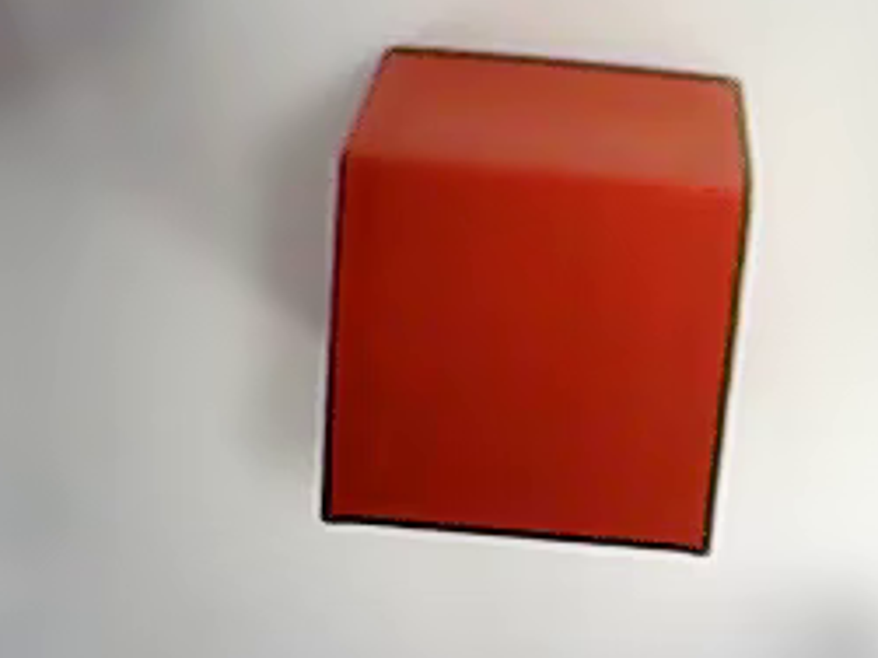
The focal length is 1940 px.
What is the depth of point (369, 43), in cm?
10.5
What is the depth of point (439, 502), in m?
0.095
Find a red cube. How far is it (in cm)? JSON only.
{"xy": [543, 215], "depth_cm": 8.9}
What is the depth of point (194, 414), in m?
0.113
